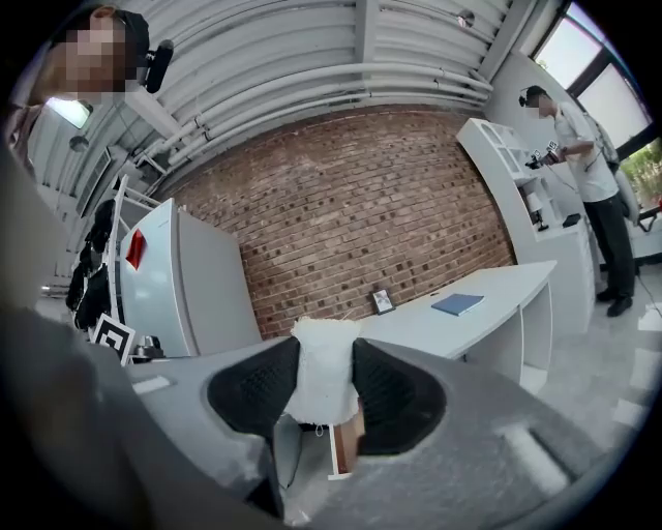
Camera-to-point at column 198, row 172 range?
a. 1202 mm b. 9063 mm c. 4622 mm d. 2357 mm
a
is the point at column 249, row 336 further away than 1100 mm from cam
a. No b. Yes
a
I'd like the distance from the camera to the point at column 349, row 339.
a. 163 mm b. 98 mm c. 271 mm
b
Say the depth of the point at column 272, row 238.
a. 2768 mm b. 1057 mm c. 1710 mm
b
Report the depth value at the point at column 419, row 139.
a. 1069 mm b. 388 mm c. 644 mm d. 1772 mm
a
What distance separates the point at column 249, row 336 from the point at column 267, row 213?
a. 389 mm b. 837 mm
b
